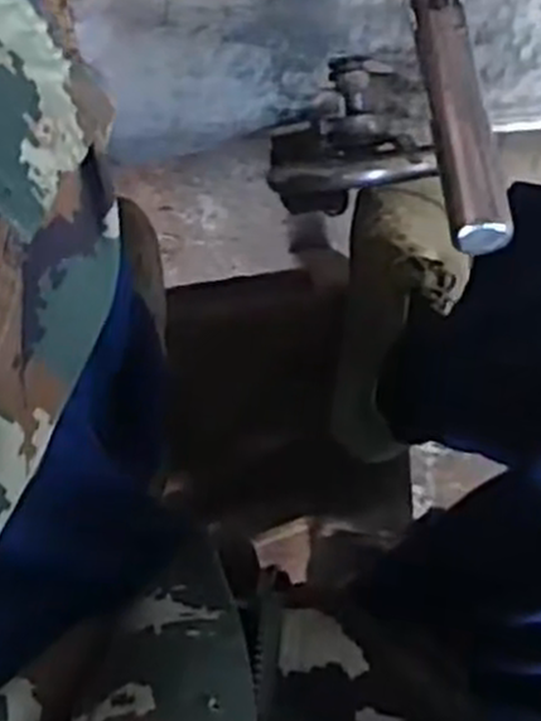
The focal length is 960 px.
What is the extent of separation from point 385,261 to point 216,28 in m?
0.29

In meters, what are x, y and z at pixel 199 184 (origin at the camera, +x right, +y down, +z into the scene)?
(-0.092, -0.230, 1.241)

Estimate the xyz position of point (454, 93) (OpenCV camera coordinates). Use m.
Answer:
(0.062, -0.090, 0.320)

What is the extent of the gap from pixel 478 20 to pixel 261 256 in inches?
29.84

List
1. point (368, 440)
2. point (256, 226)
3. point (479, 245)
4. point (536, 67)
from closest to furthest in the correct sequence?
1. point (479, 245)
2. point (536, 67)
3. point (368, 440)
4. point (256, 226)

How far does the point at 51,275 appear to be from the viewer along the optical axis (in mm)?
304

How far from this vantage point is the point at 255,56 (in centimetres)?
52.7

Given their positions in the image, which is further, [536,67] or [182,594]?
[536,67]

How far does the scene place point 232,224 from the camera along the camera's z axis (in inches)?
49.29

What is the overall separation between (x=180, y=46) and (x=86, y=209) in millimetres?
237

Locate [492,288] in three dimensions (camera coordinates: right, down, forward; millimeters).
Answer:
(145, -48, 633)

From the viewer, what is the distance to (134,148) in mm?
621

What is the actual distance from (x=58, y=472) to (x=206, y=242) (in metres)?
0.91

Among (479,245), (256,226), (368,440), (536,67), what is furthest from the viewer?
(256,226)

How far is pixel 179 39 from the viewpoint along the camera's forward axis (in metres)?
0.51

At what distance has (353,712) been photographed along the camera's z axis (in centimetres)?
34.5

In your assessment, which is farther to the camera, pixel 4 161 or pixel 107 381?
pixel 107 381

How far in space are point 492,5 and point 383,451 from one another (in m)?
0.38

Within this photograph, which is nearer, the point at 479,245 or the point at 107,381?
the point at 479,245

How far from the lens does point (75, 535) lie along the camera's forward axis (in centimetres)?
36.2

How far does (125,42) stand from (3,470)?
0.30 meters

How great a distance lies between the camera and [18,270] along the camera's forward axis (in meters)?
0.29

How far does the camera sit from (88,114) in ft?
0.96
